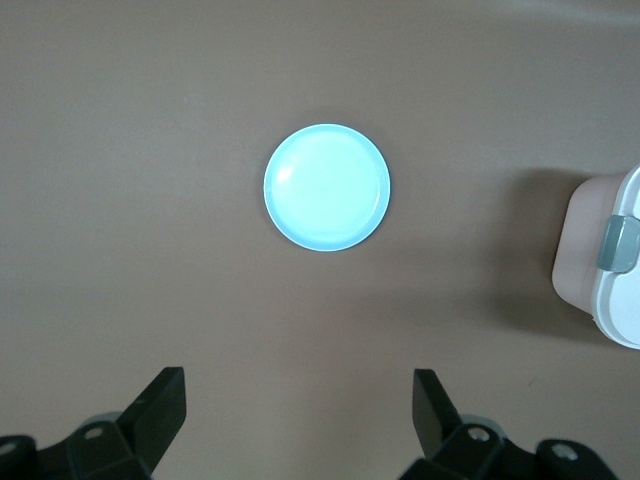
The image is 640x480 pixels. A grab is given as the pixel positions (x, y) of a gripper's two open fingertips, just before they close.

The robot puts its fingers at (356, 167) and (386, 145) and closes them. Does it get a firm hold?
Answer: Yes

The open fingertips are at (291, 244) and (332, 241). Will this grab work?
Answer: No

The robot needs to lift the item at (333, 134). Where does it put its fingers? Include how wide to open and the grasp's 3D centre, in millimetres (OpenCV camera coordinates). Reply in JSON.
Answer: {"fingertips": [[361, 207], [387, 221]], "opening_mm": 45, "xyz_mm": [77, -45, 586]}

